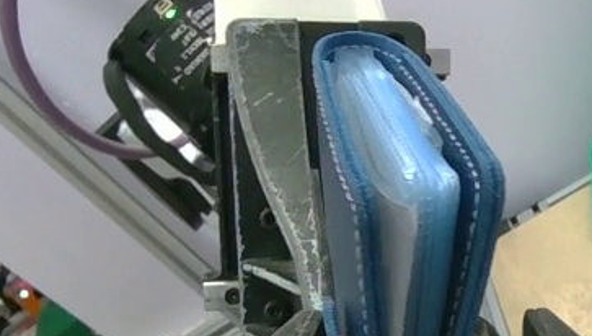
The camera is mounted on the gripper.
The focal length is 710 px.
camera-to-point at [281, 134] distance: 21 cm.
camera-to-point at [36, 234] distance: 101 cm.
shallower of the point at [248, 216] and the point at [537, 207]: The point at [248, 216].
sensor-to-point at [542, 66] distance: 75 cm.
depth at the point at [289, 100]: 22 cm.
